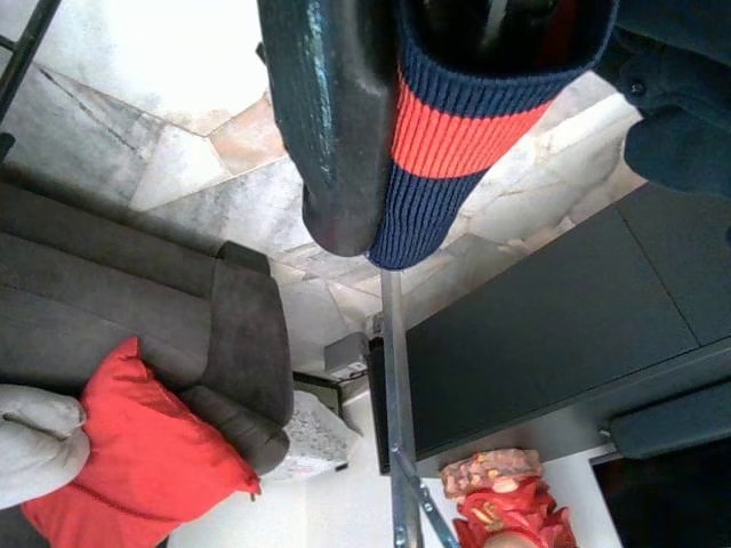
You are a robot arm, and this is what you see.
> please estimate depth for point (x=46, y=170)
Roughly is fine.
93 centimetres.
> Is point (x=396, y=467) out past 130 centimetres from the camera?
No.
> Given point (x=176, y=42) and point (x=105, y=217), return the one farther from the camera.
Point (x=105, y=217).
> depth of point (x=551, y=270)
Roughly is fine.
92 centimetres.
